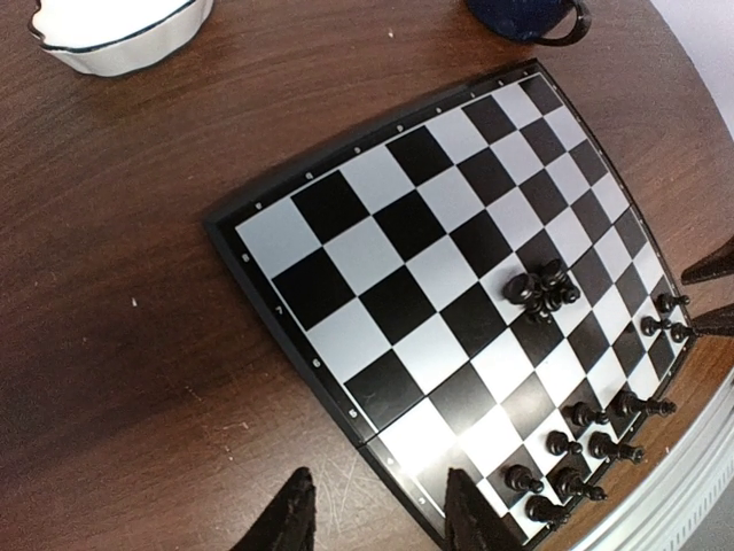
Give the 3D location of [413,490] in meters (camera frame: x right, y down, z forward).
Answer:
(0.019, 0.110, 0.190)

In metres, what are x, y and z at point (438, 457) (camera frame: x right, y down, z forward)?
(0.033, 0.093, 0.195)

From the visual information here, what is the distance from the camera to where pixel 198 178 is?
7.93 inches

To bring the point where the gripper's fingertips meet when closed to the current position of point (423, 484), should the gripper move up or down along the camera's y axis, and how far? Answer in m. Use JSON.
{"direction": "down", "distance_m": 0.055}

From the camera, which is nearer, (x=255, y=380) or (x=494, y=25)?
(x=255, y=380)

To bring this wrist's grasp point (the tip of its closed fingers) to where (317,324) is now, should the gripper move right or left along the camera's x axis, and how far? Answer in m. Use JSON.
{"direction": "left", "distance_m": 0.031}

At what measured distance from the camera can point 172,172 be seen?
0.198m

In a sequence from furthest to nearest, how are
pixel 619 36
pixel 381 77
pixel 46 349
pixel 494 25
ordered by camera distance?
pixel 619 36
pixel 494 25
pixel 381 77
pixel 46 349

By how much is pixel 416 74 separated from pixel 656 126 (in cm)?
28.0

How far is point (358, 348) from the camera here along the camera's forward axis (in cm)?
19.4

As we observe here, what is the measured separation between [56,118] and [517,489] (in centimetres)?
38.0

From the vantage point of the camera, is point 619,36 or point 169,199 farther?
point 619,36

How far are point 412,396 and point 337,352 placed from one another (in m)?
0.046

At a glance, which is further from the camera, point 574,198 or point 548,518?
point 574,198

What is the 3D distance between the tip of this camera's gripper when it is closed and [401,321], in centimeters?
11.4

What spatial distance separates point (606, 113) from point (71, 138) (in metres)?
0.430

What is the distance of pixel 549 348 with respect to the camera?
0.723 ft

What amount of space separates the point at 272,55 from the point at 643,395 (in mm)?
362

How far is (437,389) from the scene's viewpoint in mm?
200

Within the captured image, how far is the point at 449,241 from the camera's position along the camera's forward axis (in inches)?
8.42

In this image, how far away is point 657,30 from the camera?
14.61 inches

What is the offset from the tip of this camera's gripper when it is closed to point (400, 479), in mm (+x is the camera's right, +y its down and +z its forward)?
(11, 49, 96)

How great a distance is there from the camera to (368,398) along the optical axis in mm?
191

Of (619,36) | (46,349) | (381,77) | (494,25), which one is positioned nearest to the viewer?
(46,349)

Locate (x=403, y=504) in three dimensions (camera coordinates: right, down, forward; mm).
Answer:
(14, 118, 188)

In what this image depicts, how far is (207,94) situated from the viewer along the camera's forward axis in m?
0.209

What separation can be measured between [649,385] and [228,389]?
0.293m
